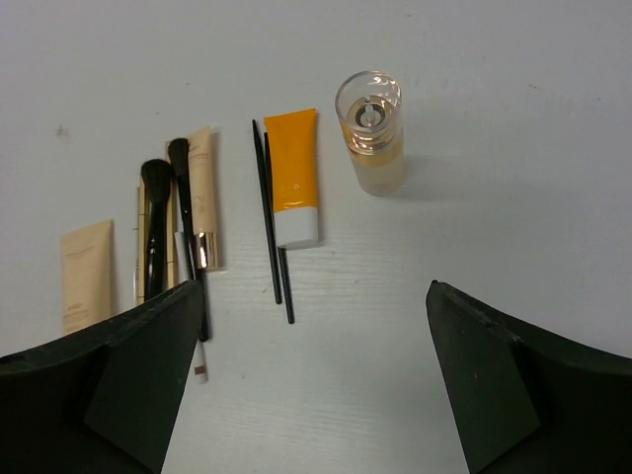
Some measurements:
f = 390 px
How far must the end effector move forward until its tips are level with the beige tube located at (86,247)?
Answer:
0.135 metres
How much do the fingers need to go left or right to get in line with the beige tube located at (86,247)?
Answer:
0.203 metres left
